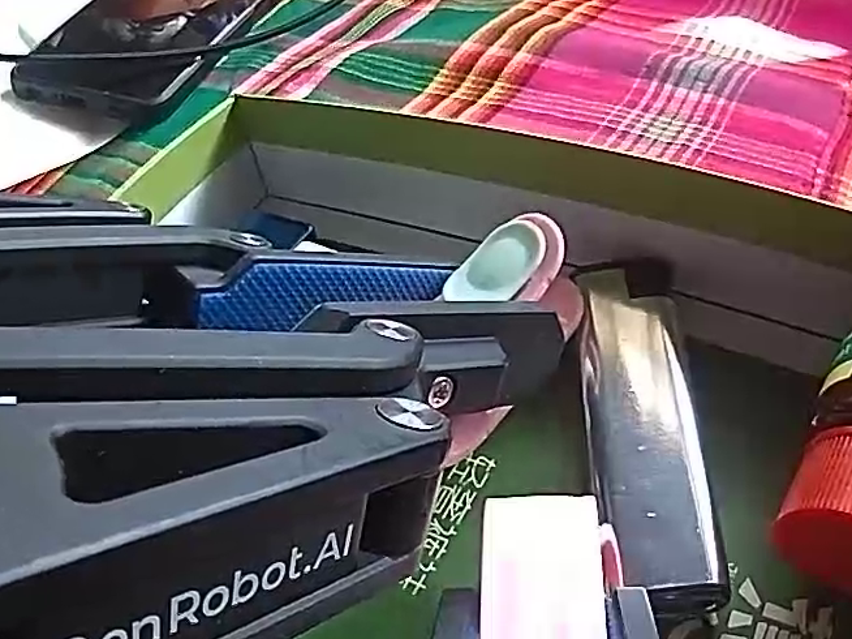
Does the width of the long black bar near x=652, y=427 exceed 1cm?
A: Yes
B: No
-> A
In the image, should the plain pink cap near x=541, y=583 move up or down to reach the long black bar near x=652, y=427?
A: up
B: down
-> A
To be horizontally centred in the wrist-camera photo, does the long black bar near x=652, y=427 need to move right or left?
A: right
B: left
-> B
